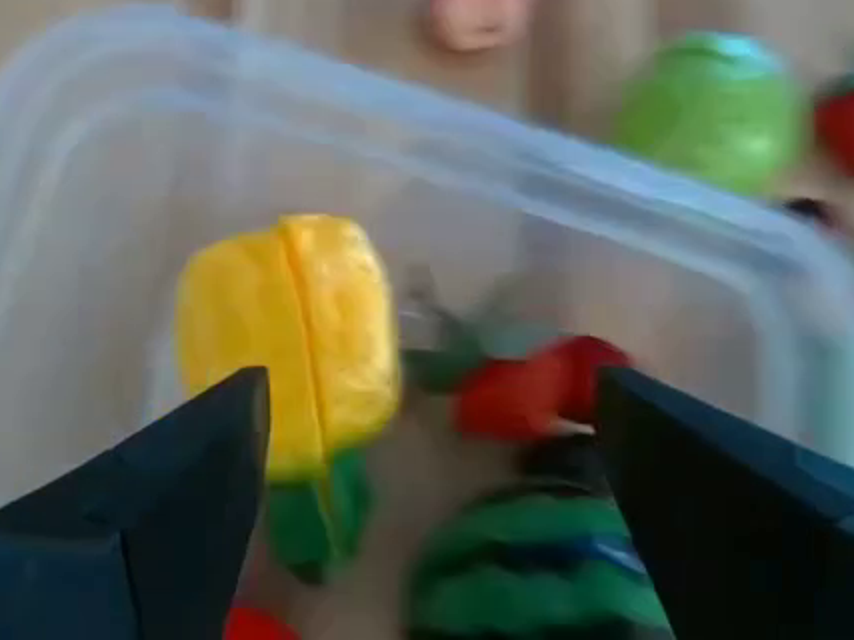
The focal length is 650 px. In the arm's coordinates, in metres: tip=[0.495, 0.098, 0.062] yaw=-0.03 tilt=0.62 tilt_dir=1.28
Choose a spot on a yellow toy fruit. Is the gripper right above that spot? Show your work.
Yellow toy fruit: at (293, 339)
Going straight down, the gripper lands at: (400, 404)
Error right in the image: about -0.023 m
Error up in the image: about 0.012 m
Image right, in the arm's axes = (cos(yaw), sin(yaw)) = (cos(-0.03), sin(-0.03)) = (1.000, -0.030)
Image up, in the arm's axes = (-sin(yaw), cos(yaw)) = (0.030, 1.000)
Move = error right * image right + error up * image up = -0.023 * (1.000, -0.030) + 0.012 * (0.030, 1.000) = (-0.023, 0.013) m
New position = tip + move = (0.495, 0.098) + (-0.023, 0.013) = (0.472, 0.111) m
Distance to move = sqrt((-0.023)^2 + 0.013^2) = 0.026 m
Lined up (within 0.02 m)? 0.026 >= 0.02, so no
